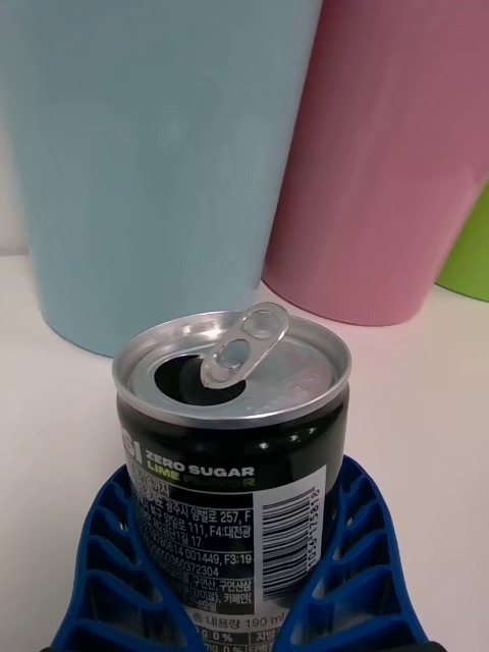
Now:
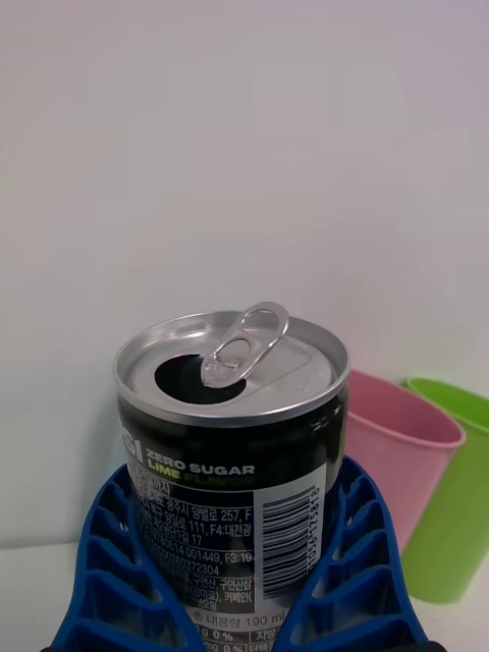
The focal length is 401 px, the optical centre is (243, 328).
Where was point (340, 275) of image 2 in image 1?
out of view
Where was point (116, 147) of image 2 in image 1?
out of view
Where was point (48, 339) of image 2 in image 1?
out of view
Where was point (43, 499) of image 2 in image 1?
out of view
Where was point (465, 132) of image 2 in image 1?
out of view
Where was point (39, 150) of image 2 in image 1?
out of view
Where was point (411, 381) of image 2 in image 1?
out of view
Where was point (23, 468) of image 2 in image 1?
out of view
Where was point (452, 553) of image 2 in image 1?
out of view
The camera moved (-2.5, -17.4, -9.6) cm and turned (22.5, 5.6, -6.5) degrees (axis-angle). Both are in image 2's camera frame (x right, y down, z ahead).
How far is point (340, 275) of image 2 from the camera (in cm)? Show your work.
In image 1: out of view, so can't triangulate
Depth ≈ 43.4 cm
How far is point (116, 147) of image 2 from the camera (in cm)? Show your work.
In image 1: out of view, so can't triangulate
Depth ≈ 30.7 cm
